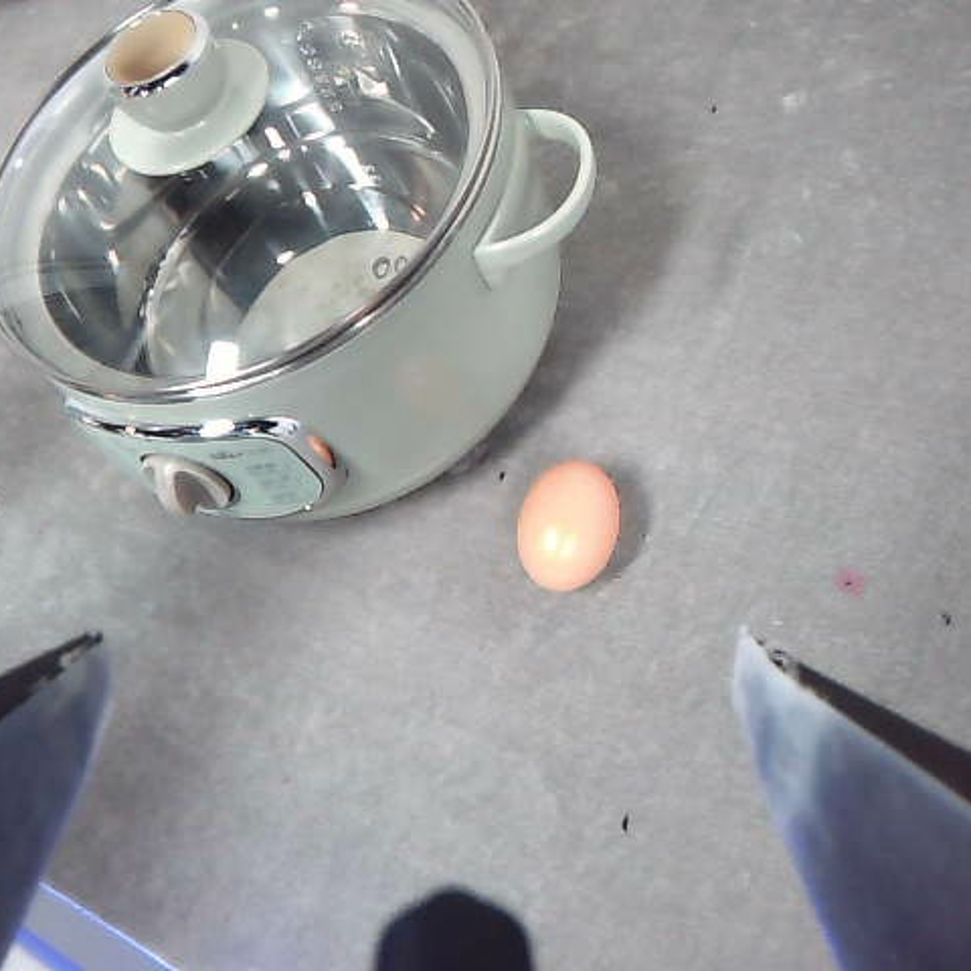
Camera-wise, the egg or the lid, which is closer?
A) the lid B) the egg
B
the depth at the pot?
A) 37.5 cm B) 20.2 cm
A
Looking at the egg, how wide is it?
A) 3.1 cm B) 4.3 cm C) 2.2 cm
B
